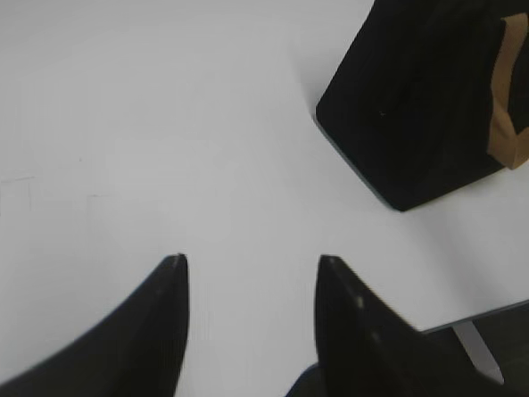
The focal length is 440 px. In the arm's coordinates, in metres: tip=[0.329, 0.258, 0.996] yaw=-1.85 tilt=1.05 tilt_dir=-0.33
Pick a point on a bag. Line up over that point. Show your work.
Bag: pixel (423, 104)
Spot straight below the gripper: below the picture
Error right in the picture ≈ 0.145 m
Error up in the picture ≈ 0.209 m
Picture right, in the arm's axes = (cos(yaw), sin(yaw)) = (cos(-1.85), sin(-1.85)) = (-0.276, -0.961)
Picture up, in the arm's axes = (-sin(yaw), cos(yaw)) = (0.961, -0.276)
Move = error right × picture right + error up × picture up = 0.145 × (-0.276, -0.961) + 0.209 × (0.961, -0.276) = (0.161, -0.197) m
Target = tip + move = (0.329, 0.258) + (0.161, -0.197) = (0.490, 0.061) m
Distance to move = √(0.161² + (-0.197)²) = 0.254 m
Lined up before the move (within 0.02 m)? 0.254 ≥ 0.02, so no
